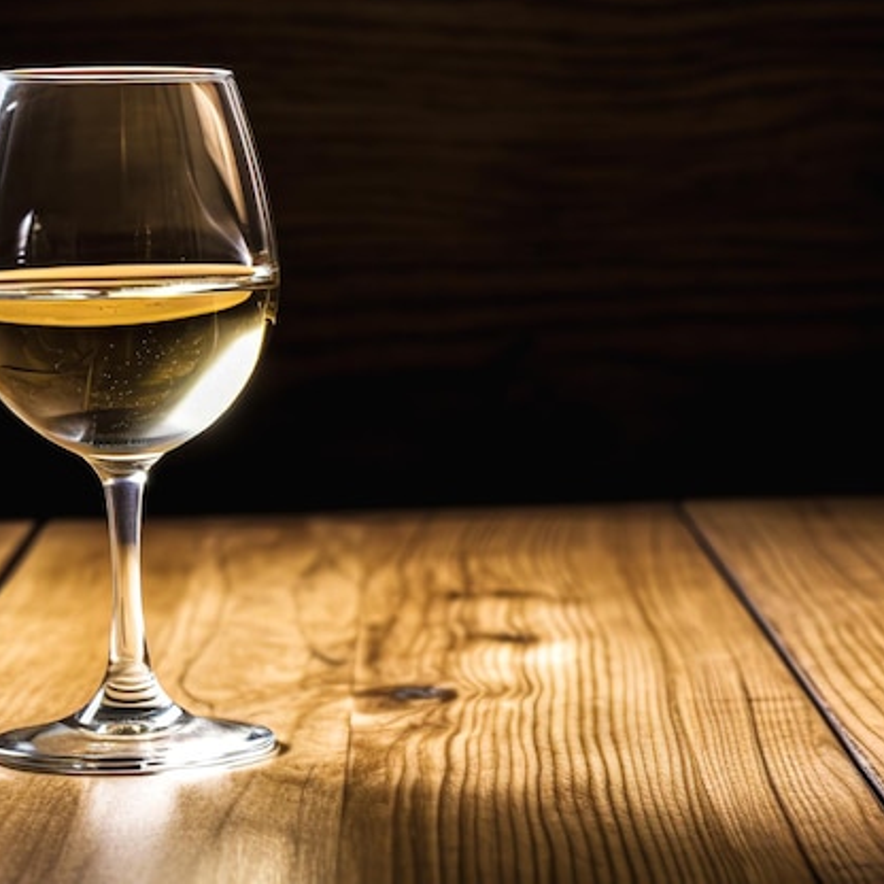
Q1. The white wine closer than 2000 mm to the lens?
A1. Yep

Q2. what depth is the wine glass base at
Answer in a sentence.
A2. The wine glass base sits 840 mm from the camera.

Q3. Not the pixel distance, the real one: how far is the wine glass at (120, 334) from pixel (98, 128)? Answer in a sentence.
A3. The segment joining the wine glass at (120, 334) and pixel (98, 128) has a length of 53 mm.

